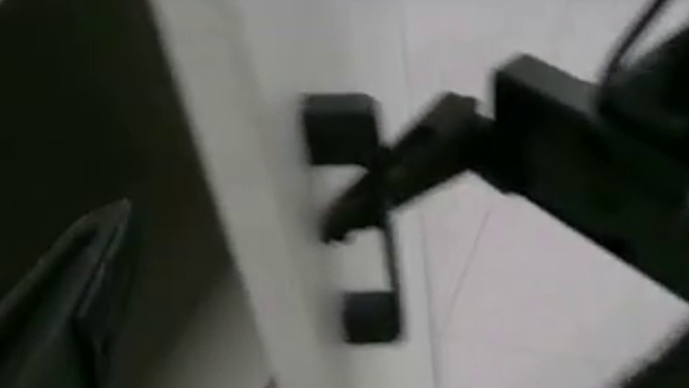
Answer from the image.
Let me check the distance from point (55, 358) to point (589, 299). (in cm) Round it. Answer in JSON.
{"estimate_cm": 102}

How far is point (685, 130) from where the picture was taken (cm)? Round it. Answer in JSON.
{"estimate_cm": 23}

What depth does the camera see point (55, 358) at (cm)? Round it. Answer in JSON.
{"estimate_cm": 9}

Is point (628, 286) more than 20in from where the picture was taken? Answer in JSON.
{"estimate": true}

